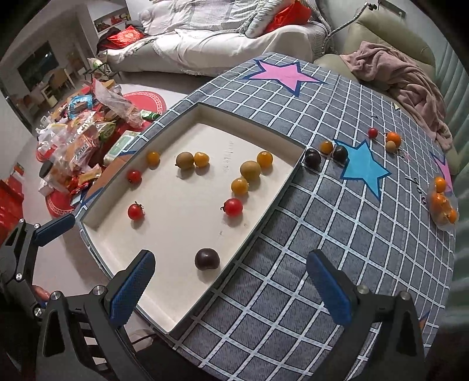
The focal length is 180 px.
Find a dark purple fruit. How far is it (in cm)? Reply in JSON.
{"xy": [207, 259], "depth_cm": 18.3}
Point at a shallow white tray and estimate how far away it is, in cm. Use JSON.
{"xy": [184, 220], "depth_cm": 22.7}
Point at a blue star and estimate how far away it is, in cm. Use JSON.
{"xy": [362, 166], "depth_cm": 24.8}
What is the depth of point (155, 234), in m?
0.221
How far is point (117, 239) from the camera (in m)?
0.221
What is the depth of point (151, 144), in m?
0.262
